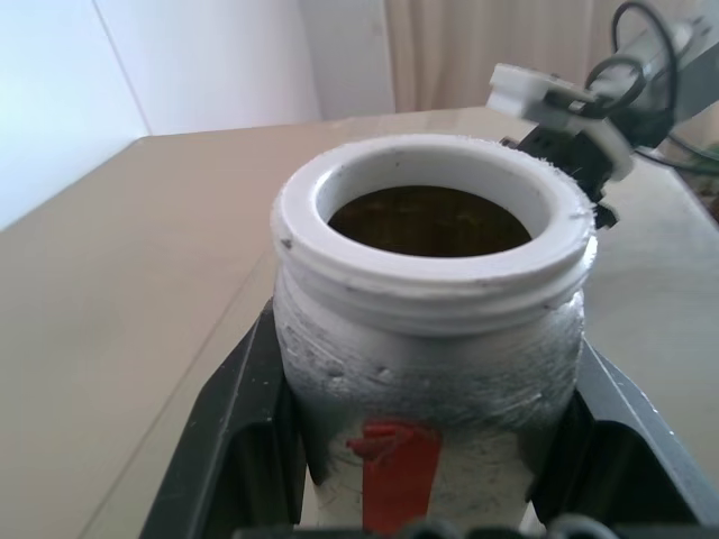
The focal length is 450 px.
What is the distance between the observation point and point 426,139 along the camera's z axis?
67 mm

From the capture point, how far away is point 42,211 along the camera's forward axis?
620 millimetres

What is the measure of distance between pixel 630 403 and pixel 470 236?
3.4cm

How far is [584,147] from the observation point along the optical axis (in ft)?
0.90

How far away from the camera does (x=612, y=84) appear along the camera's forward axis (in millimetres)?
266

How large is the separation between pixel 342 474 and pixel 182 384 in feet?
0.91

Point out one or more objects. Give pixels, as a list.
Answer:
- jar [433, 325]

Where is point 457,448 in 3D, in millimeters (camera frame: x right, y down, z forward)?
(13, 24, 59)

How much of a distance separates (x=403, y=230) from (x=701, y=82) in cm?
30.9

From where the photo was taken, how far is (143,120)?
0.78m

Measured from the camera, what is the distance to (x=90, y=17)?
678mm

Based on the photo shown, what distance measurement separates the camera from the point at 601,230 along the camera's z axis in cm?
36.5

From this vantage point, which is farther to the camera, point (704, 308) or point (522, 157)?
point (704, 308)

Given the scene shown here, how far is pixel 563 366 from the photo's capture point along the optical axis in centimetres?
5.9

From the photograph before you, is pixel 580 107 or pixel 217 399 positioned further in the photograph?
pixel 580 107

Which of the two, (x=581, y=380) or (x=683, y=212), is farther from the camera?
(x=683, y=212)

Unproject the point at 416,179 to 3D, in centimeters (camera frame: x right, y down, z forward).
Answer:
(0.9, -1.4, 6.9)

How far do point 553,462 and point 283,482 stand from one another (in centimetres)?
4.1
